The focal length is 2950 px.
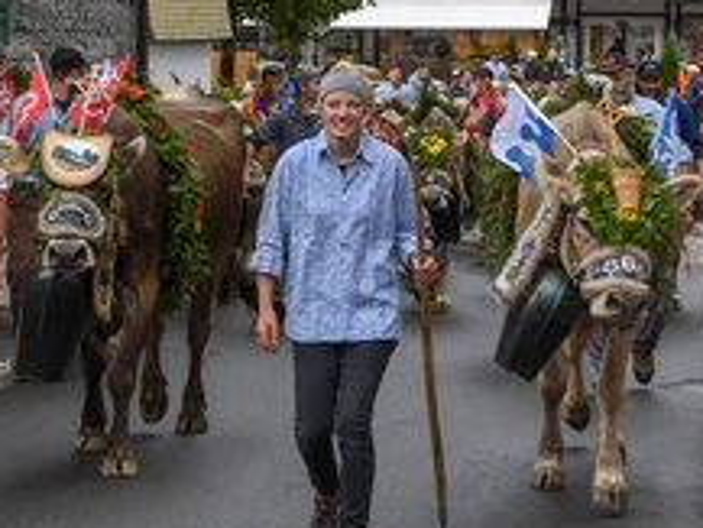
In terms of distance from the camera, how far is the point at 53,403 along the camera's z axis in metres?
15.2

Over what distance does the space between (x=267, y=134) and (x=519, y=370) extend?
9612mm

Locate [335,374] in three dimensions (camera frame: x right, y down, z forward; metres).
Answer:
(-0.06, 0.38, 10.29)

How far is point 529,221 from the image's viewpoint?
12.8 meters

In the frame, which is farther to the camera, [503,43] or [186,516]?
[503,43]

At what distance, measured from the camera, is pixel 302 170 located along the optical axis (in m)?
10.4

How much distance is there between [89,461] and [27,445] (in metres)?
0.69

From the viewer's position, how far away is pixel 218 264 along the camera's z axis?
14104 mm

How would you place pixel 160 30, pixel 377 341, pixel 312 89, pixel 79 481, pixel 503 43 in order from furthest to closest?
pixel 503 43
pixel 160 30
pixel 312 89
pixel 79 481
pixel 377 341

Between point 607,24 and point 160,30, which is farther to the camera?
point 607,24

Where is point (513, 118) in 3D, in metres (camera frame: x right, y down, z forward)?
(0.68, -0.61, 12.40)

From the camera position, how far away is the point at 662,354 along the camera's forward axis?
60.5 feet

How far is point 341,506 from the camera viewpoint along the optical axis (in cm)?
1016

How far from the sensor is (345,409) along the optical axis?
10.2 meters

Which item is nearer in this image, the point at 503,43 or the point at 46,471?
the point at 46,471

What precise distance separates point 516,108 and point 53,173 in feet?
6.40

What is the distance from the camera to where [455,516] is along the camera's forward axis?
458 inches

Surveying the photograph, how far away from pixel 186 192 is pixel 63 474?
145cm

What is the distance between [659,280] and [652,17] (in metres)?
58.1

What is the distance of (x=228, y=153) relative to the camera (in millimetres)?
14331

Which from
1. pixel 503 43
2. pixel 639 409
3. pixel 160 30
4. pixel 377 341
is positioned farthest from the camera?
pixel 503 43

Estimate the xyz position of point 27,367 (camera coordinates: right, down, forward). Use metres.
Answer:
(-1.35, 0.43, 12.29)

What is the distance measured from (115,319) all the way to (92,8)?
1485cm
